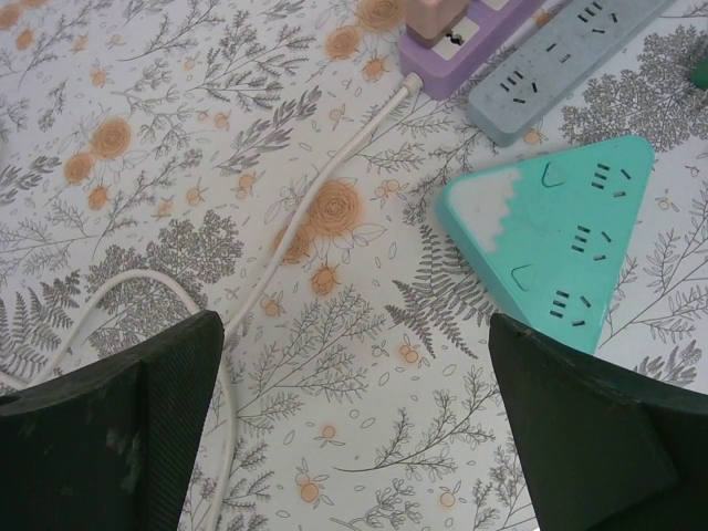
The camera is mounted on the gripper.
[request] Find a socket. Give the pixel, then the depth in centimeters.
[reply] 470,47, 30 centimetres
